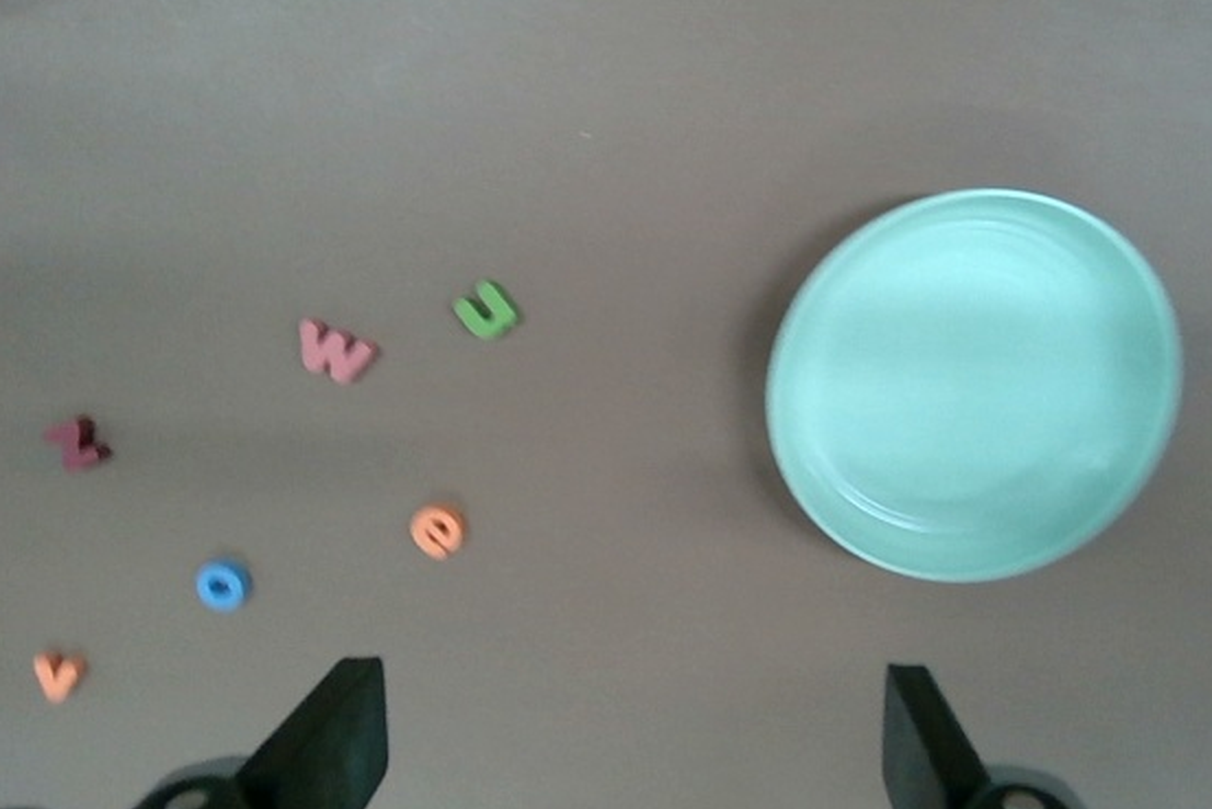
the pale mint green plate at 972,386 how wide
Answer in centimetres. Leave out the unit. 20.1
